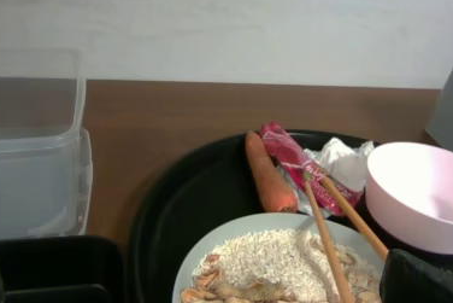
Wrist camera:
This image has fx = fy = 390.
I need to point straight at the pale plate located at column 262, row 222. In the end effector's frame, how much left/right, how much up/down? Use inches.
right: 2.2, down: 5.4
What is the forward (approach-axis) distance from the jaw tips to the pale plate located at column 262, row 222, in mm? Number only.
191
